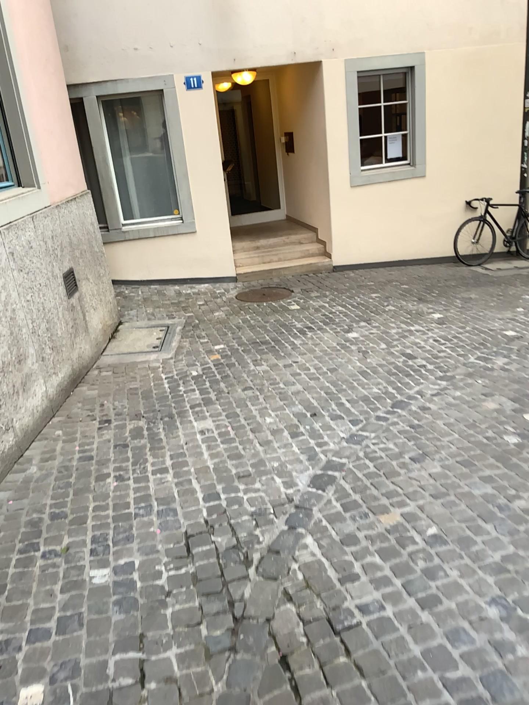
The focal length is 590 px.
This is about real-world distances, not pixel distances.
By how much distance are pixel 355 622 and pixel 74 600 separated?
1075 mm

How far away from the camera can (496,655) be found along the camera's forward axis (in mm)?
1829

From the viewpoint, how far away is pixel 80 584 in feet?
7.73

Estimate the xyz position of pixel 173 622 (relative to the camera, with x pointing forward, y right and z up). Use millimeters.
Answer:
(2141, -327, -1013)

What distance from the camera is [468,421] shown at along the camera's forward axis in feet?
11.6

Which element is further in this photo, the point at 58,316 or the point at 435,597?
the point at 58,316

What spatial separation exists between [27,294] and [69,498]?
1606 mm

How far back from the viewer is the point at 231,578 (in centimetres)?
235

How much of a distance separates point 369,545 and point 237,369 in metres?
2.35

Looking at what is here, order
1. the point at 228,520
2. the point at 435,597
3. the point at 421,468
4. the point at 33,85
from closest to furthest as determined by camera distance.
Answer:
1. the point at 435,597
2. the point at 228,520
3. the point at 421,468
4. the point at 33,85

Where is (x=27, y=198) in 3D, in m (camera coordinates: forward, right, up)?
(4.48, -1.80, 1.12)

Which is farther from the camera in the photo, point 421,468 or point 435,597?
point 421,468

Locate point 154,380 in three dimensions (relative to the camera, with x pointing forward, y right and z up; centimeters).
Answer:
(455, -84, -27)

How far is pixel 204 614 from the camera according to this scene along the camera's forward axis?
85.6 inches

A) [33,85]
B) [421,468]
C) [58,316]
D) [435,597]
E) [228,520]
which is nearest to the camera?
[435,597]

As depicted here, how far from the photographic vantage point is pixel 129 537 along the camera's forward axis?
2.65 metres

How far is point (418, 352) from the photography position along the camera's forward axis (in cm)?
484

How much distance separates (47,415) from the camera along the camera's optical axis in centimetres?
398

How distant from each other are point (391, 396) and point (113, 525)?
6.78 feet

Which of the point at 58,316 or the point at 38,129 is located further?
the point at 38,129

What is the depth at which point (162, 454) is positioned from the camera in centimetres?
338

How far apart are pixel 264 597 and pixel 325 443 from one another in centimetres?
128

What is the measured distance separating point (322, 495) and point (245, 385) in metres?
1.56
